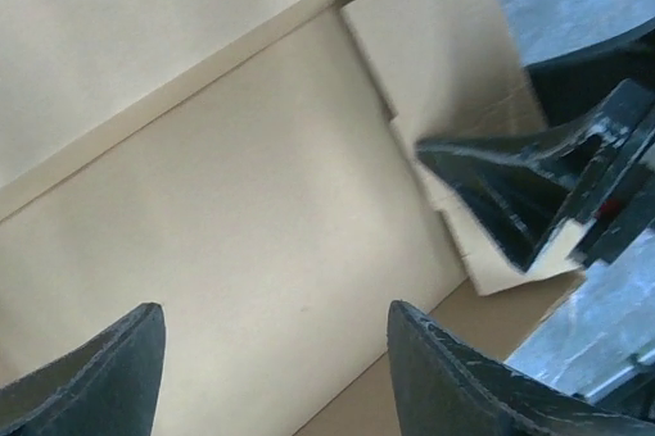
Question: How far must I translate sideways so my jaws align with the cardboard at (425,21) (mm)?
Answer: 66mm to the right.

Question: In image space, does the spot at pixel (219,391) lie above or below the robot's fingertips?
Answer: Below.

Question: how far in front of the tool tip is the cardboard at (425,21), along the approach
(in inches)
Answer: Roughly 5.9in.

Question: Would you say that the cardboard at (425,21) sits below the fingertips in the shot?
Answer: No.

